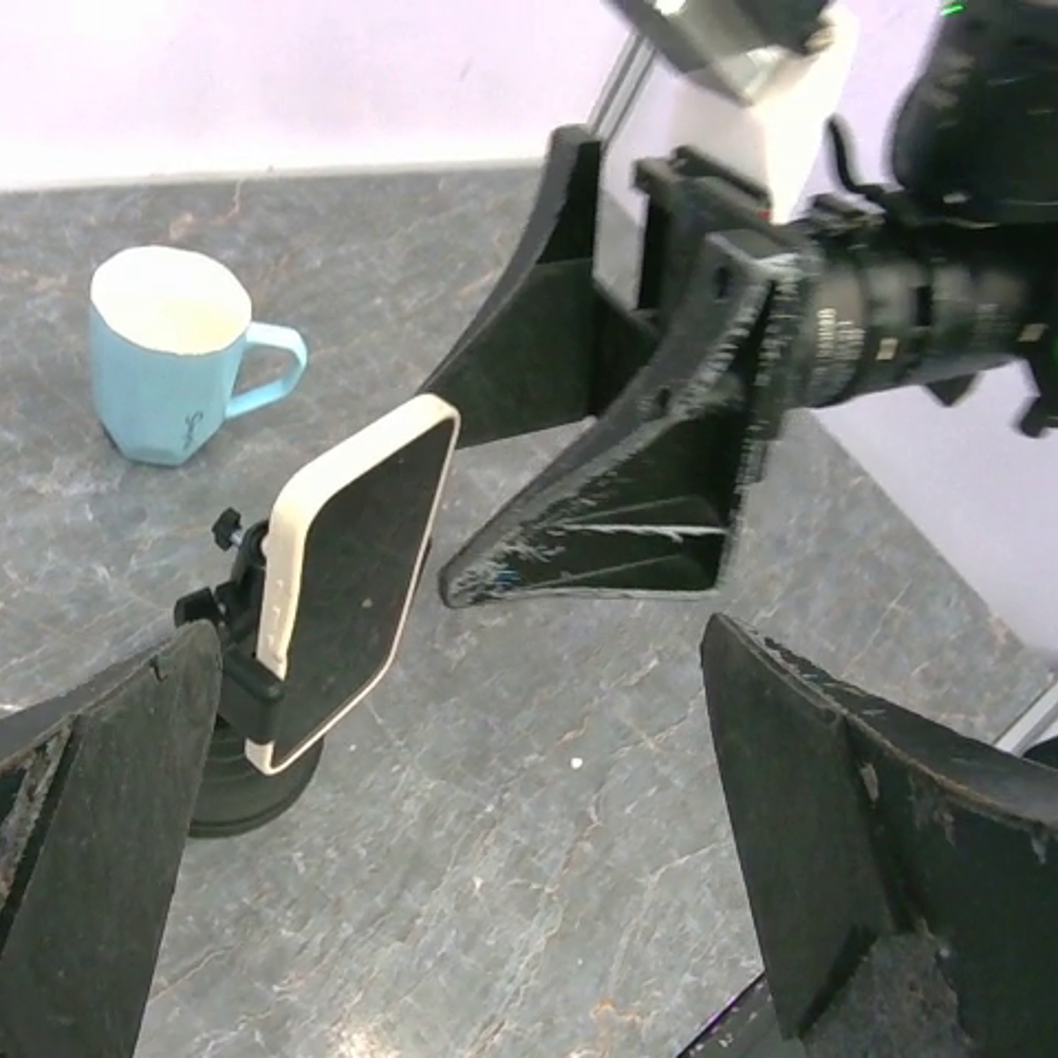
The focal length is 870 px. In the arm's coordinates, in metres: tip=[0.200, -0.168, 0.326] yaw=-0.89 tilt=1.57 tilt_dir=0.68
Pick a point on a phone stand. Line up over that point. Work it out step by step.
Phone stand: pixel (241, 799)
Spot straight below the gripper: (227, 1004)
Error right in the picture ≈ -0.010 m
Error up in the picture ≈ 0.084 m
Picture right, in the arm's axes = (cos(yaw), sin(yaw)) = (cos(-0.89), sin(-0.89)) = (0.629, -0.777)
Picture up, in the arm's axes = (-sin(yaw), cos(yaw)) = (0.777, 0.629)
Move = error right * picture right + error up * picture up = -0.010 * (0.629, -0.777) + 0.084 * (0.777, 0.629) = (0.059, 0.061) m
Target = tip + move = (0.200, -0.168) + (0.059, 0.061) = (0.259, -0.107) m
Length of the move = sqrt(0.059^2 + 0.061^2) = 0.085 m
Lined up already (within 0.02 m)? 0.085 >= 0.02, so no
